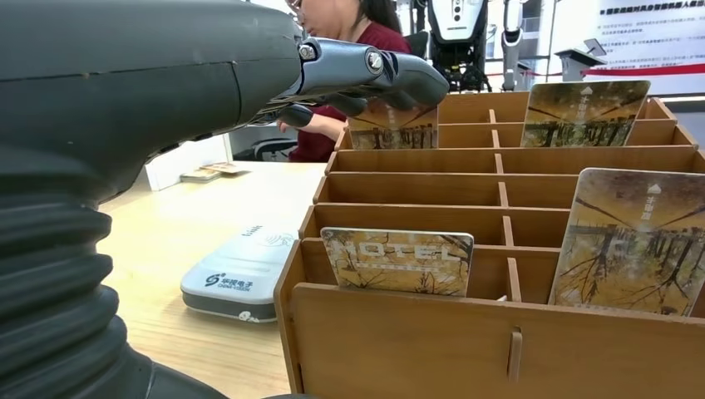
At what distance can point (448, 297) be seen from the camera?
13.0cm

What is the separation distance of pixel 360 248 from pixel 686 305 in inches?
4.91

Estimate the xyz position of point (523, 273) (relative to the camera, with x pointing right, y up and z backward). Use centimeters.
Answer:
(6.9, -2.9, -14.6)

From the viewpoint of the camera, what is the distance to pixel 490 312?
0.124 meters

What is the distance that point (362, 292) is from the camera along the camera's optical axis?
0.137 m

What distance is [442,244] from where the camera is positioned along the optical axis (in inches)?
4.52

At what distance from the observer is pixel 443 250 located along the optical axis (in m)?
0.117

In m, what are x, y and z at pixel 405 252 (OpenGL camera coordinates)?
(0.017, -0.017, -0.121)

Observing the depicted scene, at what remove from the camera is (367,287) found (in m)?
0.138

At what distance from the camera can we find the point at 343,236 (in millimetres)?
122

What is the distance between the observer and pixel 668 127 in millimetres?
189

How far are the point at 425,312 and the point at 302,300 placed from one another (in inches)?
1.93

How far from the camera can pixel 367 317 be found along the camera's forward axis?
139mm

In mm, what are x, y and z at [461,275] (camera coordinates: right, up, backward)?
(37, -25, -123)
